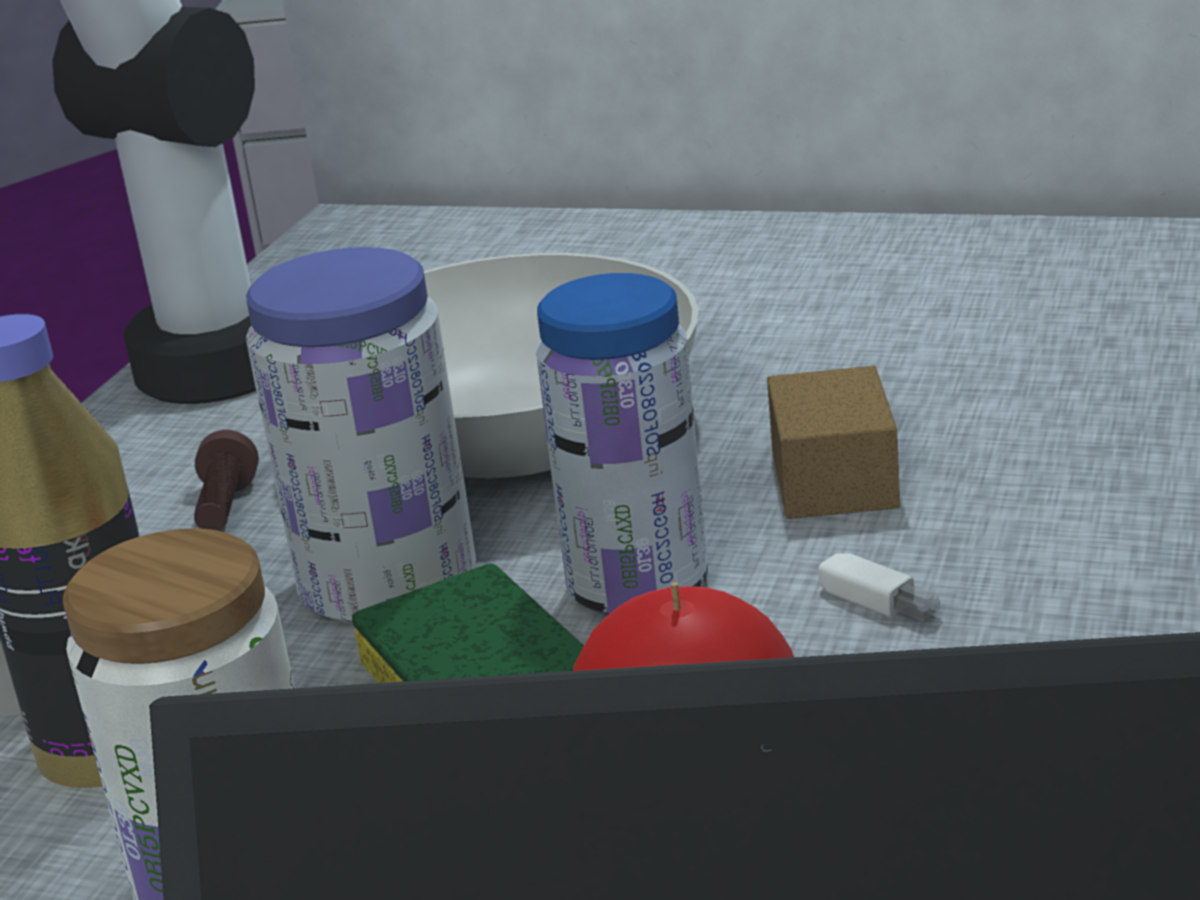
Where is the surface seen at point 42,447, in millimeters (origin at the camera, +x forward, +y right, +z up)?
(705, -200, 1)

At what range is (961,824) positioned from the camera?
433mm

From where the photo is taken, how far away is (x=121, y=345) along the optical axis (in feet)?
10.544

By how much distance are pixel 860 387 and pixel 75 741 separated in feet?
1.264

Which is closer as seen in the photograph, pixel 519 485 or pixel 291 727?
pixel 291 727

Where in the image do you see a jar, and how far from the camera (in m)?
(359, 427), 0.797 m

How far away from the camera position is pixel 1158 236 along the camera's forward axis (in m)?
1.140

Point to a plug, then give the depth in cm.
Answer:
[876,587], 80.8 cm

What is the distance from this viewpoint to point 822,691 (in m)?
0.436

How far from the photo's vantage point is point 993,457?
923 millimetres

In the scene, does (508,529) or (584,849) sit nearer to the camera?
(584,849)

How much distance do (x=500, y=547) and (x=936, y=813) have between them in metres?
0.479

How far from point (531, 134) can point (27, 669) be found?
0.647 meters

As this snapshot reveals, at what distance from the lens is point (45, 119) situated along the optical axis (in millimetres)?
4060

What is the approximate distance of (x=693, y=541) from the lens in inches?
32.34

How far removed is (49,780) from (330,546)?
0.147 meters

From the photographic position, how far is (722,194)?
127.0cm

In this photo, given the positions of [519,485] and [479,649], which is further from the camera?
[519,485]

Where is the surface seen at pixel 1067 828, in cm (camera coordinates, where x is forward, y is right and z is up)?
(43.1, 10.3, -8.3)
